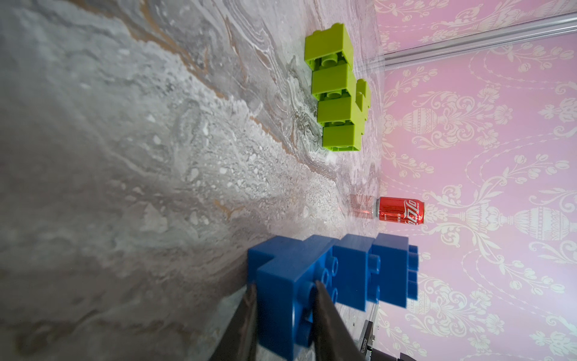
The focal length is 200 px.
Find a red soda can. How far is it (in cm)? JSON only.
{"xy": [397, 209], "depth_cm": 55.3}
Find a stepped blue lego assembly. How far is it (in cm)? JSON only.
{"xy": [365, 268], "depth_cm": 11.2}
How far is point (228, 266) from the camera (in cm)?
10.2
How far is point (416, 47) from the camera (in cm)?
65.2
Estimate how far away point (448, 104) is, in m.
0.637
